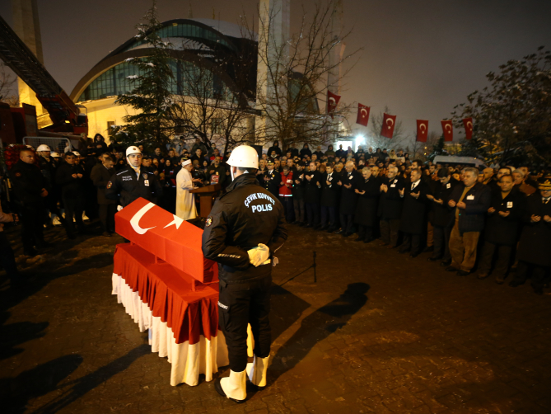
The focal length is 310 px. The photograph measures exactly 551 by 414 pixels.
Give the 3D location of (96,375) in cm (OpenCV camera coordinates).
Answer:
(-186, 176, 322)

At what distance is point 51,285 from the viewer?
542cm

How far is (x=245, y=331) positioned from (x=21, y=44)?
66.6 feet

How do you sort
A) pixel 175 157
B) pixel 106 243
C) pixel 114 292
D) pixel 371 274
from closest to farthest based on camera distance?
pixel 114 292 → pixel 371 274 → pixel 106 243 → pixel 175 157

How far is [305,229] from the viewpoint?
972 centimetres

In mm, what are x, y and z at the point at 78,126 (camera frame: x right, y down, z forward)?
(-10664, -4358, 16731)

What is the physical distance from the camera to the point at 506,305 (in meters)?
4.90

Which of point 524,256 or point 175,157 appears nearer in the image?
point 524,256

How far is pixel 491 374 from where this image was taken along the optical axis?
10.9 feet

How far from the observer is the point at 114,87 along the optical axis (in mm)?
40772

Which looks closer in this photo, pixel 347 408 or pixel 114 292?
pixel 347 408

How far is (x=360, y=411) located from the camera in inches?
111

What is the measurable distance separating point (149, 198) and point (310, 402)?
15.2 feet

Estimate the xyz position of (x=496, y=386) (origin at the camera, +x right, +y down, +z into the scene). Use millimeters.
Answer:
(2288, 1855, 3161)

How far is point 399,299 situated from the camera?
16.6 feet

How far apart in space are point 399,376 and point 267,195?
7.93 ft

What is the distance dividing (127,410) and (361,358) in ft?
8.10

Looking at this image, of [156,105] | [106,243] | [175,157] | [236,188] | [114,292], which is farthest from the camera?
[156,105]

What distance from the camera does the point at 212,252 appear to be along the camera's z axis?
2.52m

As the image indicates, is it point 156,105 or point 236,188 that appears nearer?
point 236,188

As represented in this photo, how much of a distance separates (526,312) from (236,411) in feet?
15.2

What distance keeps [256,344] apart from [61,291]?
4.11m

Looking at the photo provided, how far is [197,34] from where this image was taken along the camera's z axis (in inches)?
1730
